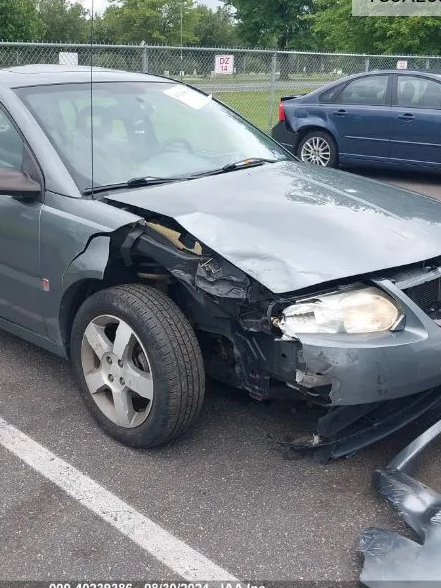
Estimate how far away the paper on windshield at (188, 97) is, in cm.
432.0
